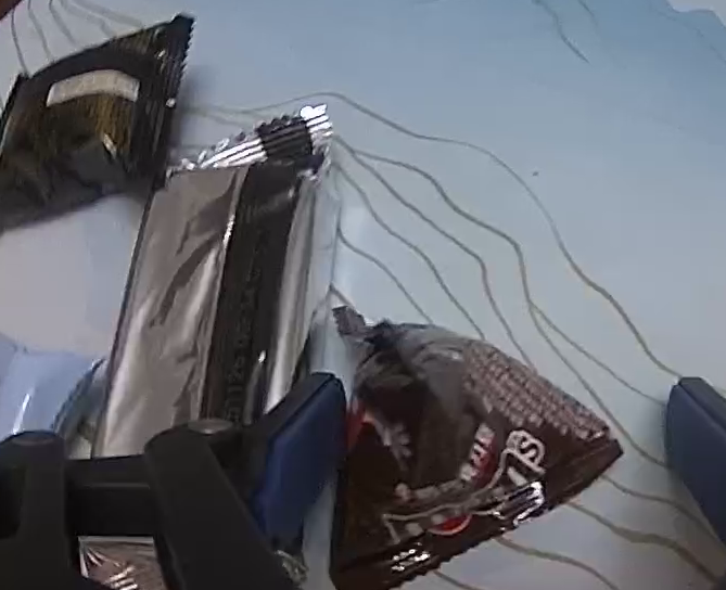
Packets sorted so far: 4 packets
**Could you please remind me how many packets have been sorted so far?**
4 packets

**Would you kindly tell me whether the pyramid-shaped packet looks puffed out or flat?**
It looks puffed out, holding a full pyramid-like shape.

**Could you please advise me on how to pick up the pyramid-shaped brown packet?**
Grip it gently from both sides, as the wrapper is thin and its contents could be crushed.

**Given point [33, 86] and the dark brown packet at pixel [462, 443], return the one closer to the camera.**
Looking at point [33, 86] and the dark brown packet at pixel [462, 443], what sits nearer the lens is the dark brown packet at pixel [462, 443].

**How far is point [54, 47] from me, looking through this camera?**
The depth of point [54, 47] is 28.6 centimeters.

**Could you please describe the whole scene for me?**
Several wrapped packets lie on a pale blue surface decorated with thin, wavy brownish lines. A long silver and black wrapper sits beside a pyramid-shaped brown packet, with a dark packet at the upper left. Black gripper parts with blue pads reach in from the lower edges.

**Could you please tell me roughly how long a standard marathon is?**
A standard marathon is about 42.2 kilometres long.

